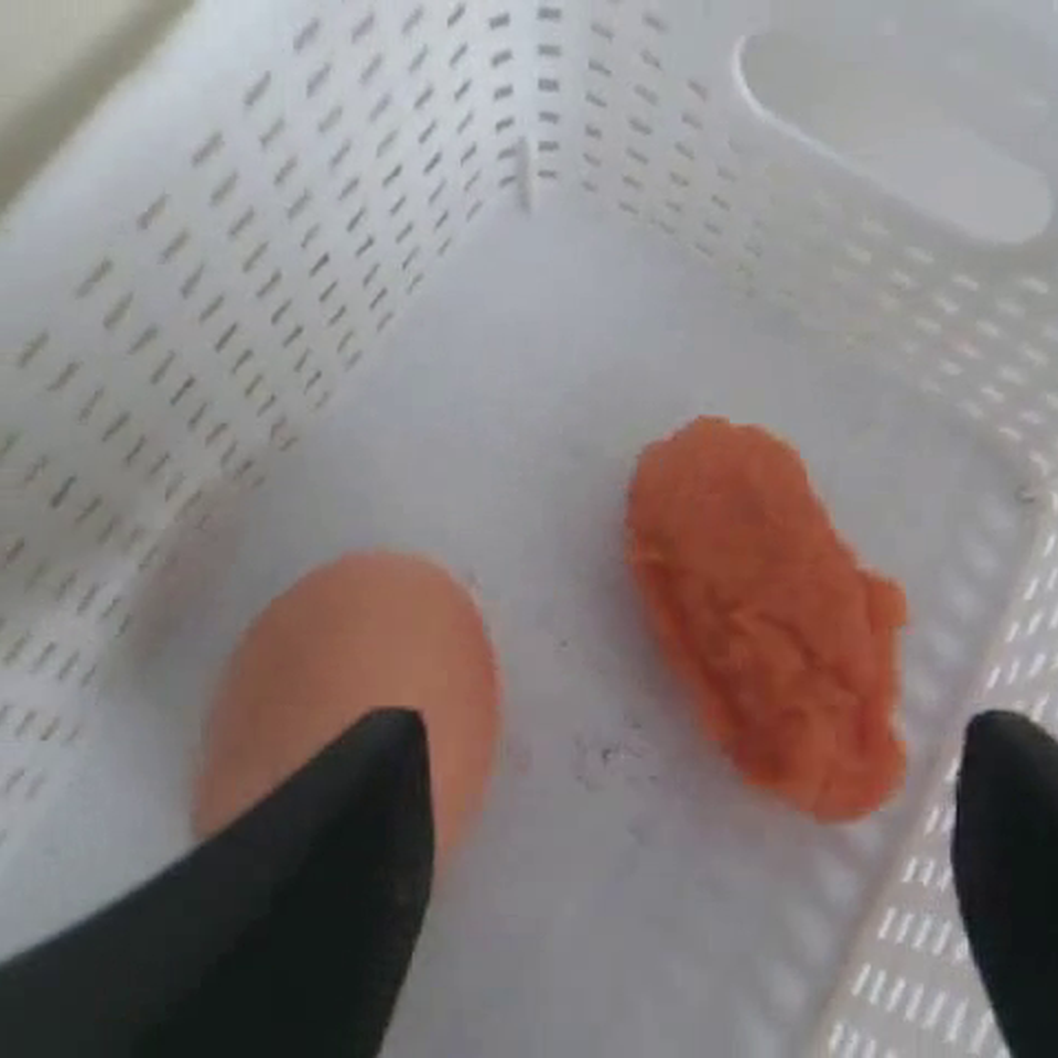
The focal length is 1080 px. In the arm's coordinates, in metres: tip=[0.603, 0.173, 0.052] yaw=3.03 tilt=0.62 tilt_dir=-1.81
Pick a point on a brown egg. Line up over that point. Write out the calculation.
Brown egg: at (378, 629)
Where the gripper would land: (653, 782)
Error right in the picture ≈ -0.045 m
Error up in the picture ≈ 0.022 m
Picture right, in the arm's axes = (cos(yaw), sin(yaw)) = (cos(3.03), sin(3.03)) = (-0.994, 0.111)
Picture up, in the arm's axes = (-sin(yaw), cos(yaw)) = (-0.111, -0.994)
Move = error right × picture right + error up × picture up = -0.045 × (-0.994, 0.111) + 0.022 × (-0.111, -0.994) = (0.042, -0.027) m
Target = tip + move = (0.603, 0.173) + (0.042, -0.027) = (0.645, 0.146) m
Length of the move = √(0.042² + (-0.027)²) = 0.050 m
Lined up before moving (within 0.02 m)? 0.050 ≥ 0.02, so no
